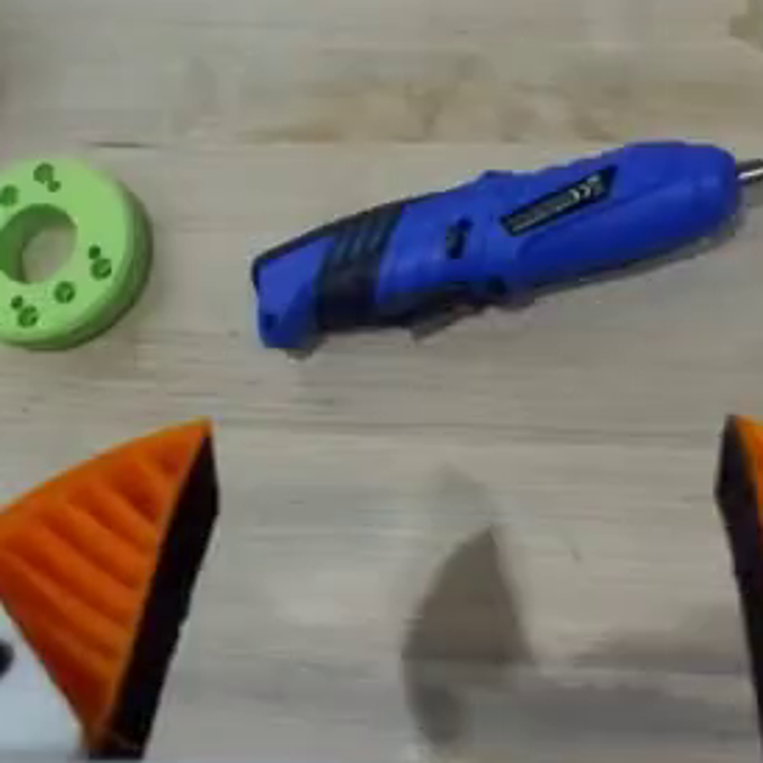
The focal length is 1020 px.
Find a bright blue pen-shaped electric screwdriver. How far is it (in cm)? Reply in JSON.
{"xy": [458, 249], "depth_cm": 40.7}
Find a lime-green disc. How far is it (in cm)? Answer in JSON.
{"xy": [43, 196], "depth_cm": 45.8}
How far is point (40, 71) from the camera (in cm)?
49.9
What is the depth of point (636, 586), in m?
0.403
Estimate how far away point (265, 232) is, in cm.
46.2
